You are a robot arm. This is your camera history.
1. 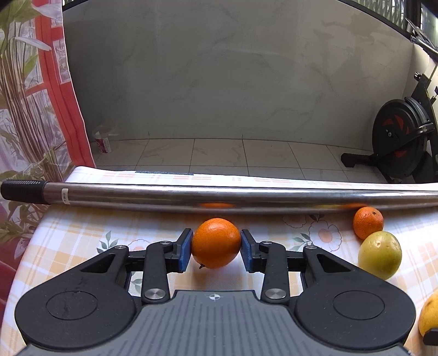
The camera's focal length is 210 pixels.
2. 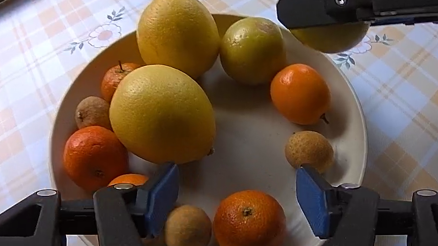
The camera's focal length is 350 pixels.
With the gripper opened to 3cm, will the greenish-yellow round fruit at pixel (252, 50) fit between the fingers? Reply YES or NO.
NO.
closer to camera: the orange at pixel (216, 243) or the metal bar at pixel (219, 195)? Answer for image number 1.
The orange.
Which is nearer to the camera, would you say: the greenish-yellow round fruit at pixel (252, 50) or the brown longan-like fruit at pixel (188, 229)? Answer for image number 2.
The brown longan-like fruit.
